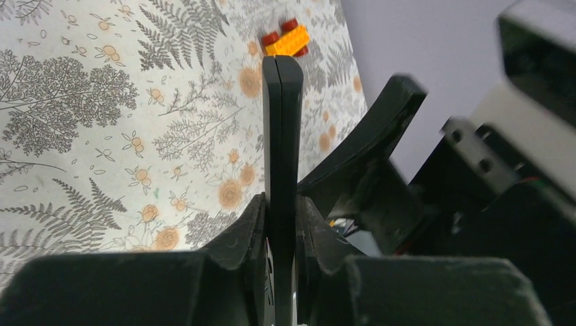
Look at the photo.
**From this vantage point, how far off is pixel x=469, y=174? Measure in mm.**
roughly 147 millimetres

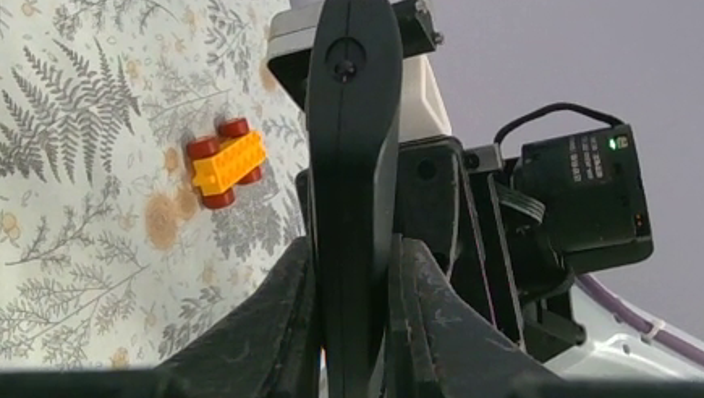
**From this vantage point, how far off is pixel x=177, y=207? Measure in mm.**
roughly 582 millimetres

